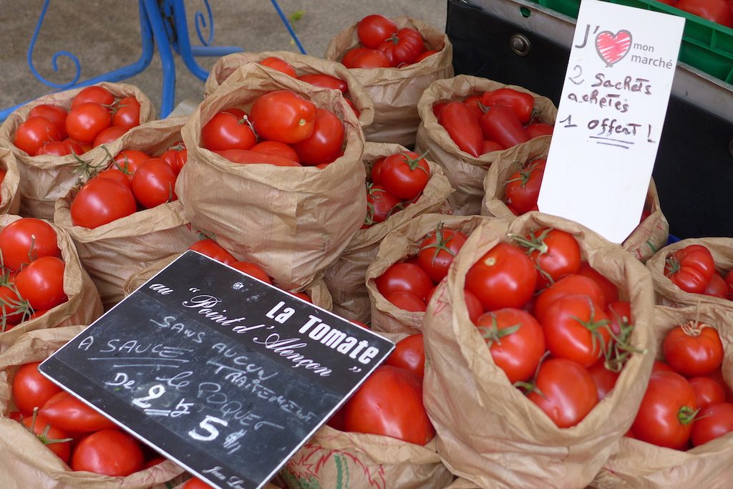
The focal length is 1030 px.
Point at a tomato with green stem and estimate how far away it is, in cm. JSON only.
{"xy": [666, 411], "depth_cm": 101.2}
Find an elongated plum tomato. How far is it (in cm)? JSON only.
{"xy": [102, 203], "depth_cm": 132.1}
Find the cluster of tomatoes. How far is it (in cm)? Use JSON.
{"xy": [550, 322], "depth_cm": 95.8}
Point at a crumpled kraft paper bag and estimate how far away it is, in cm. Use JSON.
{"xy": [275, 193], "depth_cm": 116.1}
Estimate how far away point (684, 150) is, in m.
1.347
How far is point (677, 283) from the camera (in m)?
1.210
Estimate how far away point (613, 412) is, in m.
0.923
